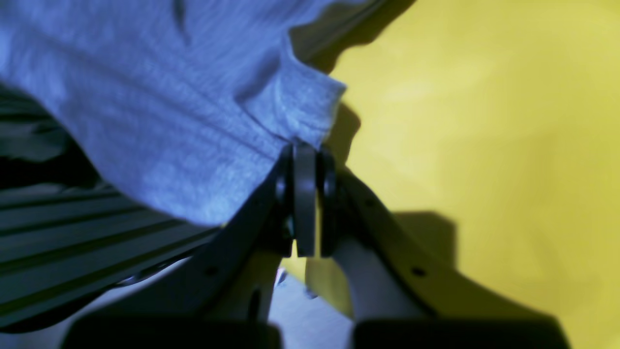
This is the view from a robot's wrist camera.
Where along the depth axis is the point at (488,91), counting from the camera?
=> Roughly 12.4 cm
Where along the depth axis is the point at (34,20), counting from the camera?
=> Roughly 20.2 cm
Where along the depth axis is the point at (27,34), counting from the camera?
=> Roughly 20.3 cm
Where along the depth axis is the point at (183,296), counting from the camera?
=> Roughly 5.1 cm
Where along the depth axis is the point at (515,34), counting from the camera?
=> Roughly 12.0 cm
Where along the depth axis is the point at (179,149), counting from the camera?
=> Roughly 17.2 cm
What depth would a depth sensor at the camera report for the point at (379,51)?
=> Roughly 13.6 cm
